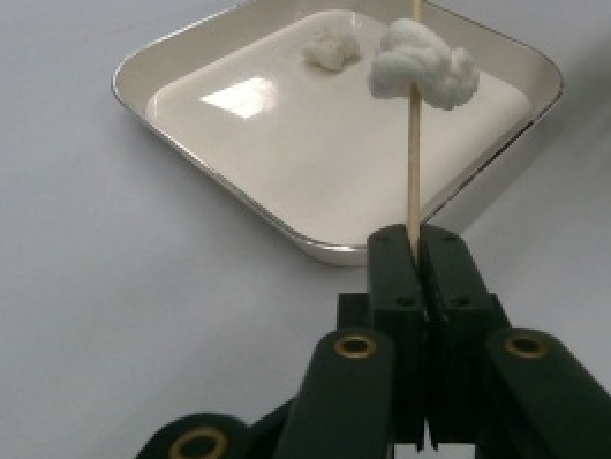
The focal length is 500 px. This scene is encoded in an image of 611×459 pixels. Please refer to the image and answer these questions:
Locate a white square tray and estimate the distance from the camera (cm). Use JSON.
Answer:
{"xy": [314, 167], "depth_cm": 19.9}

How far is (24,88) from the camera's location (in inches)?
9.54

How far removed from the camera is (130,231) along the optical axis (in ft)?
0.61

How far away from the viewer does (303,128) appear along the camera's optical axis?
0.21 m

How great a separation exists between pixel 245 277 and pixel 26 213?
8.7 cm

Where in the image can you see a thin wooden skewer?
(413, 155)

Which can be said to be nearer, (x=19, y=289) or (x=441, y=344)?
(x=441, y=344)

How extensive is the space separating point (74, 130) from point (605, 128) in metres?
0.23

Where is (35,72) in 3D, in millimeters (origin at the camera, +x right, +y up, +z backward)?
(-126, 74, -251)

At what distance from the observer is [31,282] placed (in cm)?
17.3

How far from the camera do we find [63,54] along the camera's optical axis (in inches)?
10.25

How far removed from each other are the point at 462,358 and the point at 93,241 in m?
0.15

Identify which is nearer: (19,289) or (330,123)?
(19,289)

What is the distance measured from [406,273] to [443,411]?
24mm

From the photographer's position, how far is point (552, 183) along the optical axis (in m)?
0.19

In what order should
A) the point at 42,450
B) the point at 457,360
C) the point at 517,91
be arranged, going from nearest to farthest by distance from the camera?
the point at 457,360
the point at 42,450
the point at 517,91

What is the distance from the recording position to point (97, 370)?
0.15 m

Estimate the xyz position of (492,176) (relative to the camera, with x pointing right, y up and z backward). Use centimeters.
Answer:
(7.5, 2.1, -19.4)

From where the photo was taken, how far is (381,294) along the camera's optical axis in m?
0.08
